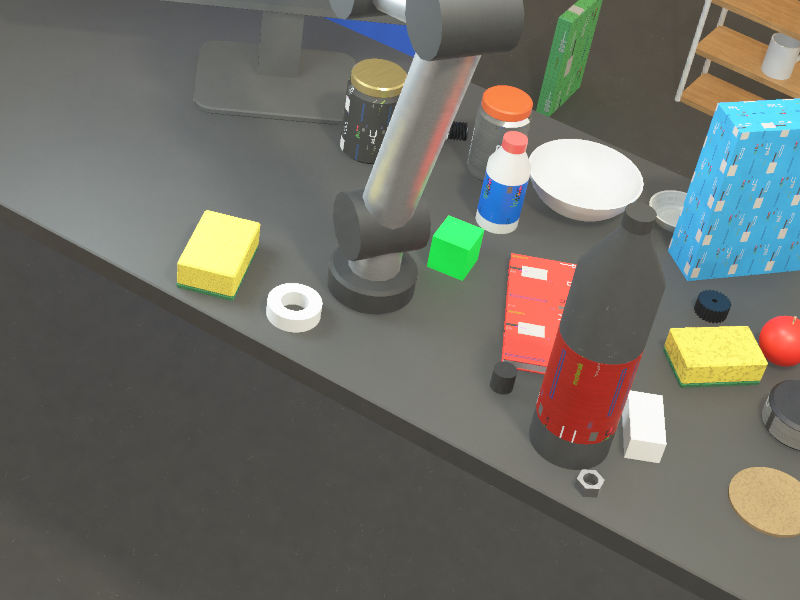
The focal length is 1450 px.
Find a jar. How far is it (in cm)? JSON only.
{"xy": [369, 107], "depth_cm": 181.1}
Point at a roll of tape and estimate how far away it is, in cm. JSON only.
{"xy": [291, 317], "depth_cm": 160.6}
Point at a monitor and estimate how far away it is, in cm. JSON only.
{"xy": [275, 67], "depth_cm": 197.0}
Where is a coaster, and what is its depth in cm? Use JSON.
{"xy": [767, 501], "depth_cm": 151.8}
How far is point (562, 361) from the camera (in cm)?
144.4
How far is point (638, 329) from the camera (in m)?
1.394
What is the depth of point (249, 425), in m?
2.547
